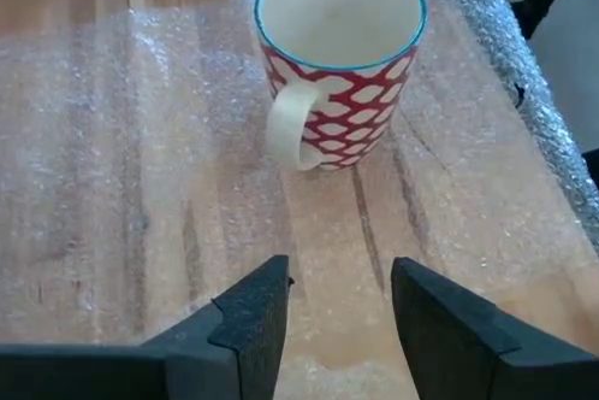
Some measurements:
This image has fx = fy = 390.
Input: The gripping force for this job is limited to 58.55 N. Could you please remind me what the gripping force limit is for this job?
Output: The gripping force limit is 58.55 N.
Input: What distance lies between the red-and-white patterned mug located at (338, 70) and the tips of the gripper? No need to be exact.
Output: roughly 105 millimetres
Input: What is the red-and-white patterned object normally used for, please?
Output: It is normally used for drinking hot drinks such as tea or coffee.
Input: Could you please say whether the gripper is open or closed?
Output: The gripper is open, with a gap between its two fingers.
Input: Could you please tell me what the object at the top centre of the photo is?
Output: A patterned mug.
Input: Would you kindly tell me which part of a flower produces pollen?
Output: Pollen is produced by the anther, which is part of the stamen.
